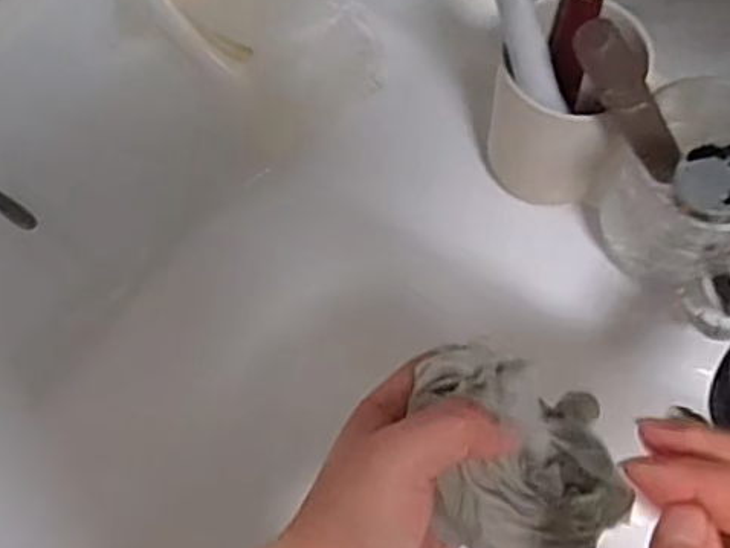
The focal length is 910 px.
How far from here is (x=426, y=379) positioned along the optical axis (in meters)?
0.34

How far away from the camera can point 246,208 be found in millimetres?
543

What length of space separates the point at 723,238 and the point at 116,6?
35.2 cm

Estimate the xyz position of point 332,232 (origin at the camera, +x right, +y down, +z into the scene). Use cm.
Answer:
(-2.0, -2.6, 56.6)

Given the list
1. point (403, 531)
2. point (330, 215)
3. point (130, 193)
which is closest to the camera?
point (403, 531)

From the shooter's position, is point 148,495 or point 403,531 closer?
point 403,531

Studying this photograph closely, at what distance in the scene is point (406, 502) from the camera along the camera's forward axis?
312mm

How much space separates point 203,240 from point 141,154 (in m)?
0.06

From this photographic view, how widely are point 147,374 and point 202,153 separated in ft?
0.43

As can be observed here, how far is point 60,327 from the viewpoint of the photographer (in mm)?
491

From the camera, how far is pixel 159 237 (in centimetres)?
51.9

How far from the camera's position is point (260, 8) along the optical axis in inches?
19.46

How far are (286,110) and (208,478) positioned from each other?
0.22 metres

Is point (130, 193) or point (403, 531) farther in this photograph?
point (130, 193)

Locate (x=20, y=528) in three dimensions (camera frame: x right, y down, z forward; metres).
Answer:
(-0.179, 0.132, 0.476)

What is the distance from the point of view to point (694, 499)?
24.8cm

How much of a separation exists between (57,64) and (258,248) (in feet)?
0.51

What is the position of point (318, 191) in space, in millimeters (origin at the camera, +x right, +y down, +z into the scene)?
(-29, -51, 560)

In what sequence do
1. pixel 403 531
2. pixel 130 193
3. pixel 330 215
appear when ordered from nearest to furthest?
pixel 403 531 → pixel 130 193 → pixel 330 215

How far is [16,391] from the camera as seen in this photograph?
0.48 meters

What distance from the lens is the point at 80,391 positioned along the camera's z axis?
0.50m

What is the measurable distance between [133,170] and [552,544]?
31.0cm

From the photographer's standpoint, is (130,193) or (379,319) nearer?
(130,193)
